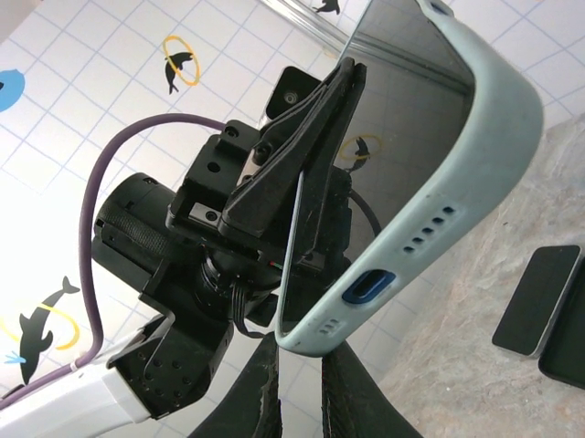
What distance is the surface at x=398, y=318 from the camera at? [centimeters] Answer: approximately 72.7 cm
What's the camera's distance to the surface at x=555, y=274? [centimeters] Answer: approximately 42.0 cm
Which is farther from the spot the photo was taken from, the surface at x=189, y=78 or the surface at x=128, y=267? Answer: the surface at x=189, y=78
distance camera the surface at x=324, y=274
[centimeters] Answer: approximately 7.8 cm
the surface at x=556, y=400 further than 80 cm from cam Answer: no
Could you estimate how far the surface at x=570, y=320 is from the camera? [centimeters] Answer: approximately 37.2 cm
